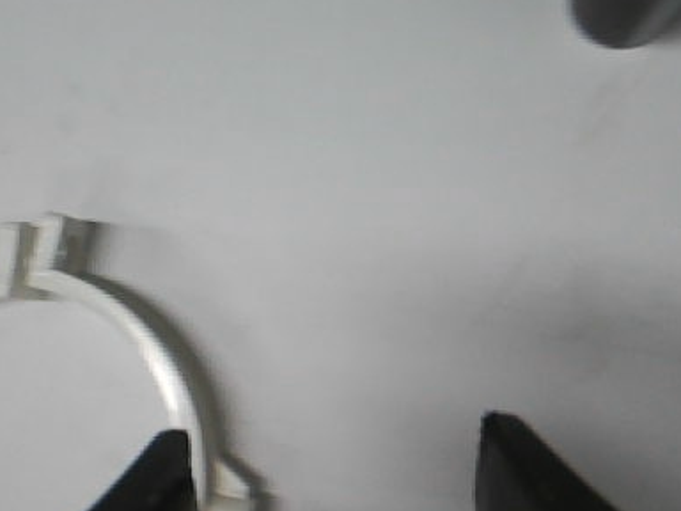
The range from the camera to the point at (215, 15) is 25.3 centimeters.
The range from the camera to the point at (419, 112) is 24.5 centimeters.
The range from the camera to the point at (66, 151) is 25.4 centimeters.
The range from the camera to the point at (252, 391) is 24.3 centimeters.
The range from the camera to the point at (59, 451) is 24.6 centimeters.
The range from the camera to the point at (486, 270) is 24.0 centimeters.
